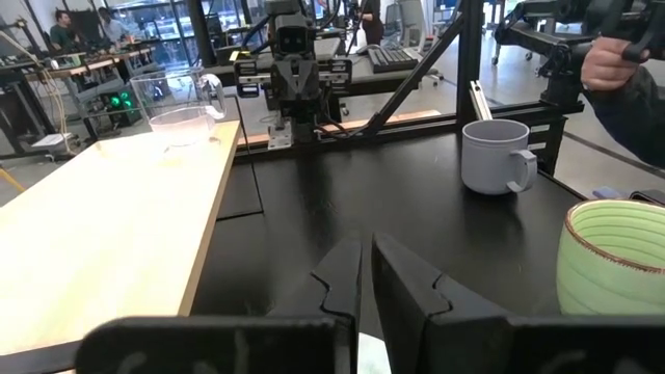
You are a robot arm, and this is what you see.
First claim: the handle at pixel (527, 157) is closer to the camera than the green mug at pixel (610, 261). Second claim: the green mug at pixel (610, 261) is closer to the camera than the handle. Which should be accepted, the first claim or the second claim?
the second claim
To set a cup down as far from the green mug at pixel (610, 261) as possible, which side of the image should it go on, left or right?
left
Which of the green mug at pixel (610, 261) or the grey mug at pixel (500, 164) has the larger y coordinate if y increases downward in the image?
the green mug
